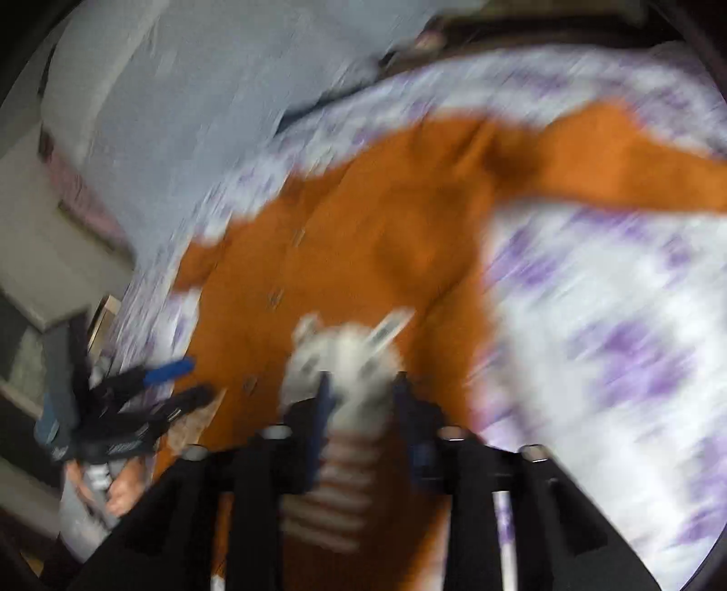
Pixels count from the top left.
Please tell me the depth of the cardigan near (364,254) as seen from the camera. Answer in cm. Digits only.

18.9

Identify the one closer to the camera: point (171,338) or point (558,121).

point (558,121)

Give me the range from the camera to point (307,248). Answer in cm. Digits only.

22.6

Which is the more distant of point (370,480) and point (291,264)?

point (291,264)

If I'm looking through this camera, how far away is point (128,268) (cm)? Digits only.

123.7

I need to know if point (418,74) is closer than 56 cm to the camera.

Yes

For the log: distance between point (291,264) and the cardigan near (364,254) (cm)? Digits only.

7.4

